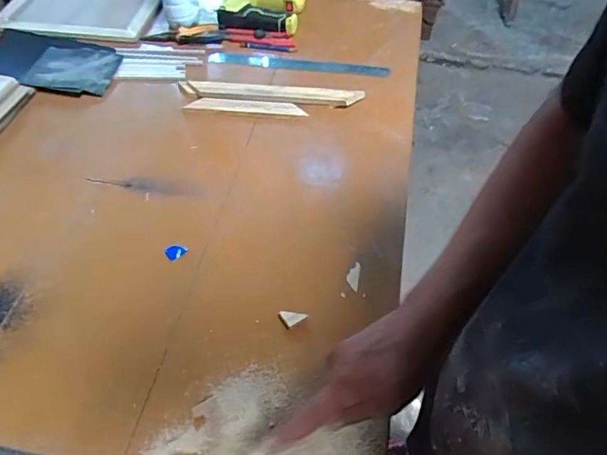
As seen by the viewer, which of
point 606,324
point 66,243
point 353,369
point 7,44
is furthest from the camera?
point 7,44

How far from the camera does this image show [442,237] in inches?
64.20

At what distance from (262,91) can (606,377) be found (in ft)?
2.288

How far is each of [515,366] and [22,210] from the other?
0.642 meters

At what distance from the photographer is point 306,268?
2.045ft

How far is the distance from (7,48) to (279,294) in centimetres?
67.0

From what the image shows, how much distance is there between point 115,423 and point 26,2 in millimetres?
886

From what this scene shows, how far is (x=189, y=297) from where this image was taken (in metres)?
0.593

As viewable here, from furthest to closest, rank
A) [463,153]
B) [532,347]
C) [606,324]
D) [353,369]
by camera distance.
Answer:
[463,153], [353,369], [532,347], [606,324]

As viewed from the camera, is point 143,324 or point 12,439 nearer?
point 12,439

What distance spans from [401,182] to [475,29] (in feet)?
6.623

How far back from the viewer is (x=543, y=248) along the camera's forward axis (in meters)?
0.296

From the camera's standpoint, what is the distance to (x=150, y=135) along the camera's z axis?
29.63 inches

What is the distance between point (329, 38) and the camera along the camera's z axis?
0.935 m

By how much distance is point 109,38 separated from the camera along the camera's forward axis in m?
0.913

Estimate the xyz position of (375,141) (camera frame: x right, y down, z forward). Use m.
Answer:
(0.113, -0.135, 0.775)

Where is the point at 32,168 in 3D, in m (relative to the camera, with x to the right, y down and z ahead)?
(-0.393, -0.086, 0.722)

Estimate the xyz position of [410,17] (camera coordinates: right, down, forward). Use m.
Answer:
(0.216, -0.424, 1.005)

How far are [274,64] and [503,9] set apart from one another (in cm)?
200.5

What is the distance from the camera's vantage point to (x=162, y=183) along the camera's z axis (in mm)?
710

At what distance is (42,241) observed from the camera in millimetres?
638

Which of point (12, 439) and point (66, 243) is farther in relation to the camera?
point (66, 243)

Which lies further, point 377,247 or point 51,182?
point 51,182
